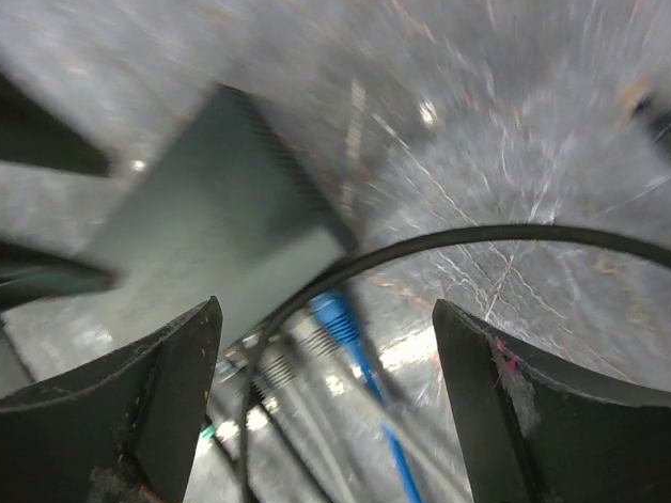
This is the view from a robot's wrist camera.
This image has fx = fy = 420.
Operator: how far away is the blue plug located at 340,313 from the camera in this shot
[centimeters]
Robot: approximately 19.9 cm
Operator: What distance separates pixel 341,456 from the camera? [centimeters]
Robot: approximately 22.8 cm
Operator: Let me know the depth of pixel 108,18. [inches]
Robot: approximately 9.5 in
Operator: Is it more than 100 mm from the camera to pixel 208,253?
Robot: yes
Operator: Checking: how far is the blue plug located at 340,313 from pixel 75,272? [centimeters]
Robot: approximately 11.0 cm
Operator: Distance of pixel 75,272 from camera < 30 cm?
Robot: yes
